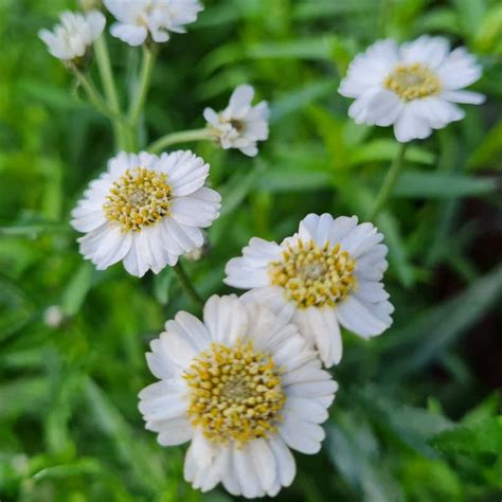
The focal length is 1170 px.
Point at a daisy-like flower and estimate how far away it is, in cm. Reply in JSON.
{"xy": [236, 396], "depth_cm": 10.6}
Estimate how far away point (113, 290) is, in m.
0.15
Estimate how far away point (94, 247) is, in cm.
11.0
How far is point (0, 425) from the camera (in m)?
0.16
